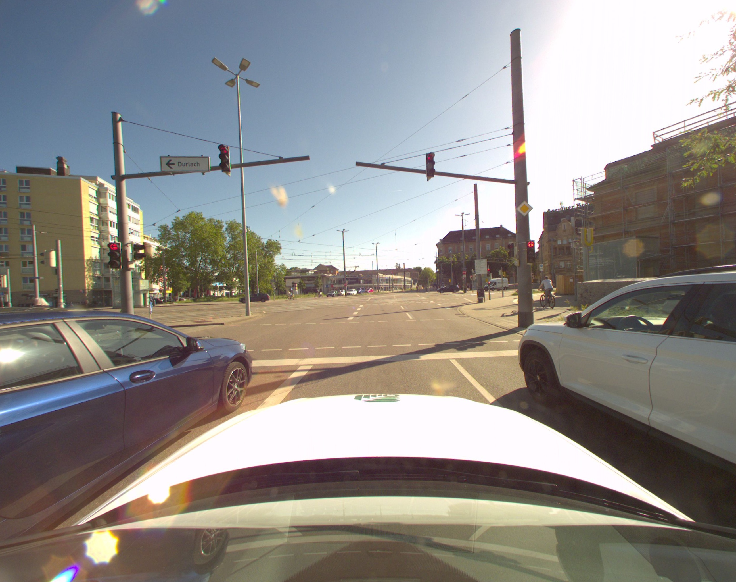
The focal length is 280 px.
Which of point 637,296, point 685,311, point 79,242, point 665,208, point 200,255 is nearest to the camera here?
point 685,311

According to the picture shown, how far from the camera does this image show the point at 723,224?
68.4 feet

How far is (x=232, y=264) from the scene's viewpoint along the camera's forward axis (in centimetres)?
6707

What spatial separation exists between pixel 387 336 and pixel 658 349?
7189mm

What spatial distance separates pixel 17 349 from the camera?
5.93ft

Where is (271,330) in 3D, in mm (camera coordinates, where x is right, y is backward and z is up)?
(-3964, -10681, -1594)

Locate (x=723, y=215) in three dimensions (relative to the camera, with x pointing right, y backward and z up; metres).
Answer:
(26.28, -20.67, 5.46)

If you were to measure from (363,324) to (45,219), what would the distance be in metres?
67.1

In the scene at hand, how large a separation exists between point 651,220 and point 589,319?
32.3 m

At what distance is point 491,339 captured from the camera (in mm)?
8218

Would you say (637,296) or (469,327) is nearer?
(637,296)

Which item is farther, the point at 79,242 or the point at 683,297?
the point at 79,242

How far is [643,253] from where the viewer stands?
756 inches

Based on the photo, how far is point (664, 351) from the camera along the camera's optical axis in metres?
2.06

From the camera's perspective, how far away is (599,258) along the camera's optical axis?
69.3 feet

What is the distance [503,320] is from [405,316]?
5.27m

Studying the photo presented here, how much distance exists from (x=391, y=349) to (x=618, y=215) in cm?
3212

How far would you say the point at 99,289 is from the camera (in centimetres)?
5224

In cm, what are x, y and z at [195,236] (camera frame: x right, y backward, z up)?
(-3532, -5469, 1026)

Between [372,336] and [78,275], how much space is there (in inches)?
2565

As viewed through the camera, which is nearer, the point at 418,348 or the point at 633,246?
the point at 418,348

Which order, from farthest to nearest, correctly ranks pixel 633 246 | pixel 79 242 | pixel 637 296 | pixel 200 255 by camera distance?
pixel 200 255 → pixel 79 242 → pixel 633 246 → pixel 637 296

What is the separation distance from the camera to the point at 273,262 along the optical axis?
7419cm
